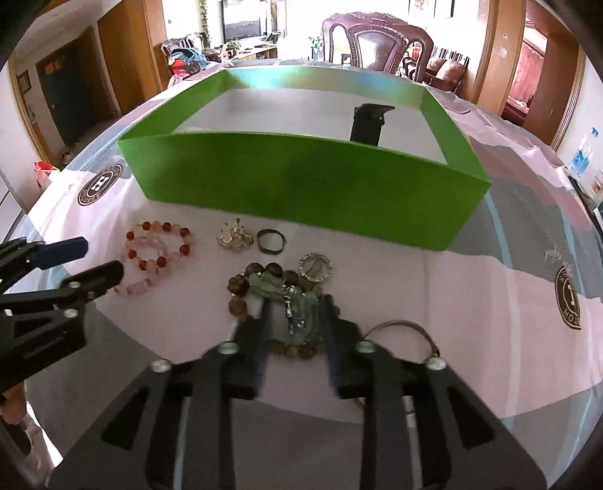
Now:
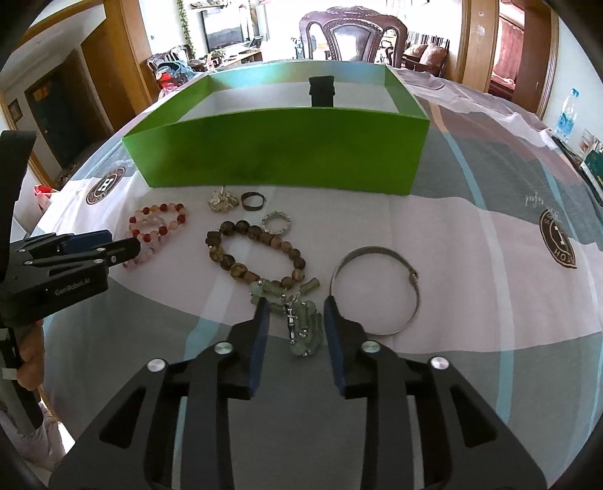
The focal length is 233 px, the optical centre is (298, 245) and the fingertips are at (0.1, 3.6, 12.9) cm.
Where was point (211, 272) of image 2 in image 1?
[224, 328]
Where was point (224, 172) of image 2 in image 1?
[238, 198]
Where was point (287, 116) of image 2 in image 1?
[319, 148]
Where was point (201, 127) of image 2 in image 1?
[212, 142]
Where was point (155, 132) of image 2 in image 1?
[155, 140]
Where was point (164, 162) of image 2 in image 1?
[166, 174]
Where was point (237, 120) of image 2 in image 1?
[258, 142]
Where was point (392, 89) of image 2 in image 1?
[432, 117]
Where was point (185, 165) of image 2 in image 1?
[191, 182]
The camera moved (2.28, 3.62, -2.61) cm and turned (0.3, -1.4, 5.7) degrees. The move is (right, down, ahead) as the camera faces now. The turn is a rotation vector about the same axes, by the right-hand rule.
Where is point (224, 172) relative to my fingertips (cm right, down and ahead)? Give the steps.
Same point in image 1: (238, 198)
Lens distortion: too large to triangulate
Depth ~ 19.4 cm
Right of the camera ~ -6.6 cm
Down from the camera ~ -6.5 cm
From the fingertips = (right, down, depth) - fingertips = (-6.6, -6.5, 19.4) - (0.1, 3.6, 12.9) = (-6.7, -10.1, 6.5) cm
Between the fingers? no
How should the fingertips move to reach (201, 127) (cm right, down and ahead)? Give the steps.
Same point in image 1: (212, 142)
Lens distortion: too large to triangulate
Depth ~ 15.5 cm
Right of the camera ~ -7.7 cm
Down from the camera ~ -9.3 cm
From the fingertips = (right, down, depth) - fingertips = (-7.7, -9.3, 15.5) - (0.1, 3.6, 12.9) = (-7.8, -12.9, 2.6) cm
Between the fingers? no
